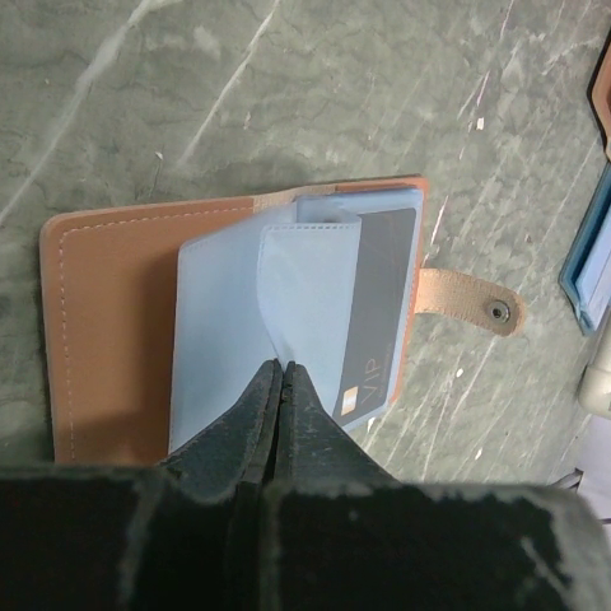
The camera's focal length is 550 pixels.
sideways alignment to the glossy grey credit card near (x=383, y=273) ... right 3.3 centimetres
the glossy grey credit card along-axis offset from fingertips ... 6.0 centimetres
